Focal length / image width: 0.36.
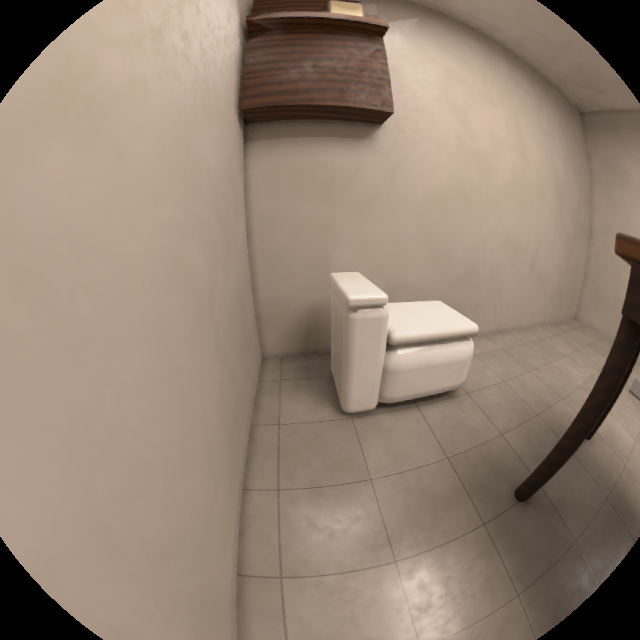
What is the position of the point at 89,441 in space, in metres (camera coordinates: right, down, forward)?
(-0.238, 0.126, 0.131)

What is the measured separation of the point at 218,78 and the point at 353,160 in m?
0.742

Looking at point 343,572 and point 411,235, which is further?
point 411,235

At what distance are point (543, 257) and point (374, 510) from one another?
2197 mm

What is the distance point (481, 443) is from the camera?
674 millimetres

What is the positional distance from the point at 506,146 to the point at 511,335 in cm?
145.8

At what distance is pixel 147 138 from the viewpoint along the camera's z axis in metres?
0.215

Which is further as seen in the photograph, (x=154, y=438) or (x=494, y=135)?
(x=494, y=135)

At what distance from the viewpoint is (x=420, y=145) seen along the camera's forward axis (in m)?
0.934

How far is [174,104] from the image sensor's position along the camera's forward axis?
0.250 metres

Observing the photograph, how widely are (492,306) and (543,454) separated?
1147 mm

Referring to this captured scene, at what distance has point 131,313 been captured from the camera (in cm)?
24.6

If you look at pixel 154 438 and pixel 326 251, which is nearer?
pixel 154 438

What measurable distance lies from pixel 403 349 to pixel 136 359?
808 millimetres

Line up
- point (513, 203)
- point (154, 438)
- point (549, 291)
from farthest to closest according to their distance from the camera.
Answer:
point (549, 291) → point (513, 203) → point (154, 438)

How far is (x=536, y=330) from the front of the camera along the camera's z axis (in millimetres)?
1487

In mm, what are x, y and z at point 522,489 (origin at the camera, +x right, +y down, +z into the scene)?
(658, 551, 401)

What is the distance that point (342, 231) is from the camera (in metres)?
1.101

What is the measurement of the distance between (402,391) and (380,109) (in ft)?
4.065

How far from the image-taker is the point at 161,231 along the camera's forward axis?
318 millimetres

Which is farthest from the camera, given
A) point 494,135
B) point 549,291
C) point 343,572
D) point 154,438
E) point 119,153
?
point 549,291

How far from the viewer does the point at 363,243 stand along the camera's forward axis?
1.136 meters

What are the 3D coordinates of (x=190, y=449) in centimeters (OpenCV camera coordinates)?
(-25.1, 25.1, 35.4)
